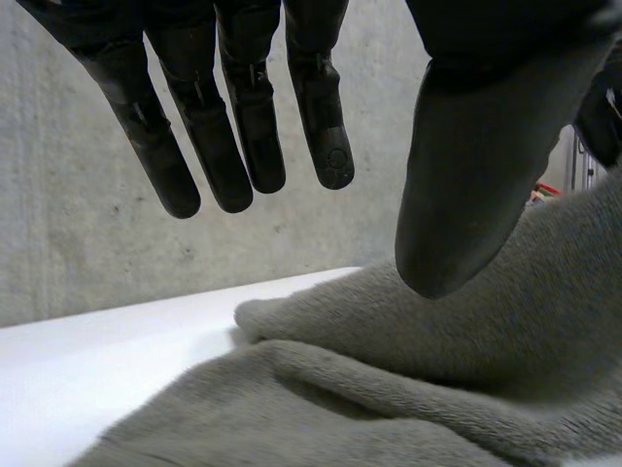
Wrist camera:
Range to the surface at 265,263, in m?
About 0.776 meters from the camera.
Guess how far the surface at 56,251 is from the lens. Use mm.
The surface at 56,251 sits about 526 millimeters away.
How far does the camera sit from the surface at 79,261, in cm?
Somewhere near 54.6 centimeters.
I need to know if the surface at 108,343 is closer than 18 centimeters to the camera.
No
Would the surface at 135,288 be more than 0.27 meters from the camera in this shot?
Yes
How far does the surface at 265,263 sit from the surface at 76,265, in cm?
Looks like 33.8 centimeters.
